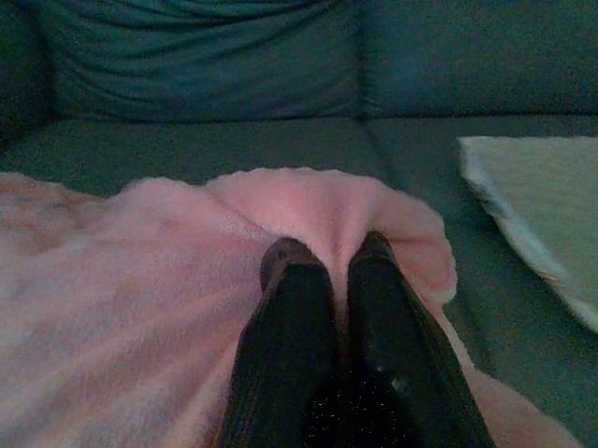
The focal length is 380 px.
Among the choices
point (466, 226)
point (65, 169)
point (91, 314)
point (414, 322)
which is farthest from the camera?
point (65, 169)

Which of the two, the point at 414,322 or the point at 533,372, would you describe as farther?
the point at 533,372

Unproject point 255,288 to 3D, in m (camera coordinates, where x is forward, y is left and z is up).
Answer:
(0.098, 0.011, -0.018)

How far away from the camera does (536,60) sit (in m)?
0.563

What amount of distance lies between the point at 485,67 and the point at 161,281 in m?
0.615

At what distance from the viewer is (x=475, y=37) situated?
0.558 m

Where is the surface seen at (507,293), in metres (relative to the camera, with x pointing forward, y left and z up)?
(0.304, -0.169, -0.060)

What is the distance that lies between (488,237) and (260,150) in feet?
0.950

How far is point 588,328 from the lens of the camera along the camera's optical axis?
0.254 m

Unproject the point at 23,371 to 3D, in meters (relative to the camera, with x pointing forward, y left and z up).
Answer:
(0.076, 0.056, -0.031)

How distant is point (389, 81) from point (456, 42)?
110 mm

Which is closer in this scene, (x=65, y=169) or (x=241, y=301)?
(x=241, y=301)

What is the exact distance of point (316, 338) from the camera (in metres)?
0.061

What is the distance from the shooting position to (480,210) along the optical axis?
0.391 meters

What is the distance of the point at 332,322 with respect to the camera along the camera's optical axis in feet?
0.212

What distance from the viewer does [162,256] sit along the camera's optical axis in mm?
105

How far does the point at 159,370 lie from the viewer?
0.254 feet

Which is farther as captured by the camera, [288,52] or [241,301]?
[288,52]

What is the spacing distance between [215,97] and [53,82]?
0.248 metres

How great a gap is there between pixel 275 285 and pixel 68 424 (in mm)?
44

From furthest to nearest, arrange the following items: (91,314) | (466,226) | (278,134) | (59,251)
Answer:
(278,134)
(466,226)
(59,251)
(91,314)

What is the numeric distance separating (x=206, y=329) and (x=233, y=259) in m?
0.022

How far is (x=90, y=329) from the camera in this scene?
8.4cm
